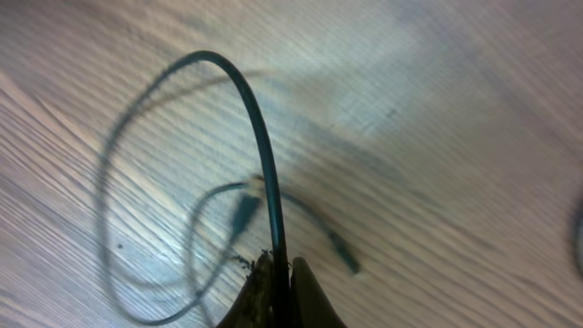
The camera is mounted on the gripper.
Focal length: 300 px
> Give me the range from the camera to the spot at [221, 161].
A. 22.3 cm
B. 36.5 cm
A
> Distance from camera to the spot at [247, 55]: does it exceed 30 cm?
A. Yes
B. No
B
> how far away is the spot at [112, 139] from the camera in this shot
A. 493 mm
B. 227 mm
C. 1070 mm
B
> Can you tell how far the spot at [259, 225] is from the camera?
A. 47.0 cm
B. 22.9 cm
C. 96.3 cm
B
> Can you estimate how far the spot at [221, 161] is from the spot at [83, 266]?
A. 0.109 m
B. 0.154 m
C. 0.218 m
B
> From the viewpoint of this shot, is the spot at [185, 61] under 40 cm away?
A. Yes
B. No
A
